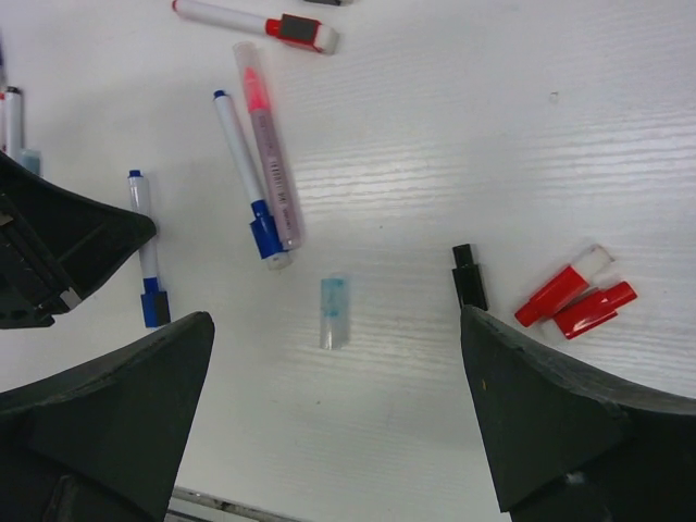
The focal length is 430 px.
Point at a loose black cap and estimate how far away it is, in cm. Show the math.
Position in the image: (470, 277)
Edge pixels: (455, 281), (480, 276)
Size in the image = sqrt((480 - 455)^2 + (281 - 276)^2) = 25 px
Actual size ≈ 1.2 cm
Depth = focal length * actual size / size in the image = 430 * 1.2 / 25 = 20.6 cm
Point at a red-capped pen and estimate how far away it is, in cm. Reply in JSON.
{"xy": [257, 20], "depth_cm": 23.7}
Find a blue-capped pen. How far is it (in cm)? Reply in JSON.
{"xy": [241, 170], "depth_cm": 25.1}
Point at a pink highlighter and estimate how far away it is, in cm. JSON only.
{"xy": [270, 153], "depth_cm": 24.0}
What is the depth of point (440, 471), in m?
0.227
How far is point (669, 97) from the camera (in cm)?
17.5
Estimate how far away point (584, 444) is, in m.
0.071
